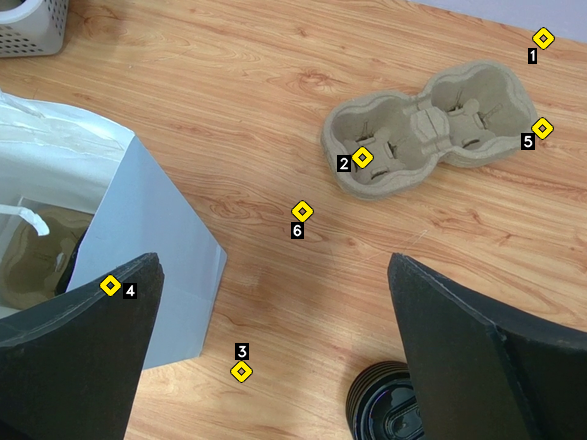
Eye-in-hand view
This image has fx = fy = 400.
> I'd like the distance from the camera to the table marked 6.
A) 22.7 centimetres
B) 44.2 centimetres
B) 44.2 centimetres
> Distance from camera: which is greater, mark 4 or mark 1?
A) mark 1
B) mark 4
A) mark 1
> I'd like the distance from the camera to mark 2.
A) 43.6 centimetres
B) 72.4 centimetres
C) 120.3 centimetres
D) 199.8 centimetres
A) 43.6 centimetres
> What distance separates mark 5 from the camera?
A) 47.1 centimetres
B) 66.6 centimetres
A) 47.1 centimetres
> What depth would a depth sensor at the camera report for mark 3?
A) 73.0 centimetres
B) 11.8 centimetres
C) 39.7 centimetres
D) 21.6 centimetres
C) 39.7 centimetres
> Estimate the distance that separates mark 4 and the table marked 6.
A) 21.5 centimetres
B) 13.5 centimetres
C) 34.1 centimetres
C) 34.1 centimetres
